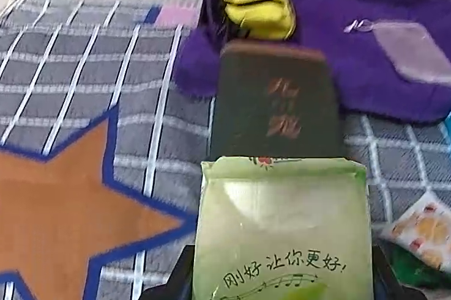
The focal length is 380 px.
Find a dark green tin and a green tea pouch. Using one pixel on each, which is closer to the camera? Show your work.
Dark green tin: at (276, 102), depth ≈ 22.4 cm
Green tea pouch: at (283, 286), depth ≈ 9.3 cm
Comparison: 9.3 < 22.4
Answer: green tea pouch
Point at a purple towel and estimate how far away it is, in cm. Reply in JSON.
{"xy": [375, 52], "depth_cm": 36.5}
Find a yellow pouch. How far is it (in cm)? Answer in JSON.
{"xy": [258, 5], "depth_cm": 33.7}
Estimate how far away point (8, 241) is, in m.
0.193
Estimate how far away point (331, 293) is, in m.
0.094
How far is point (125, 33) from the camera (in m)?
0.329
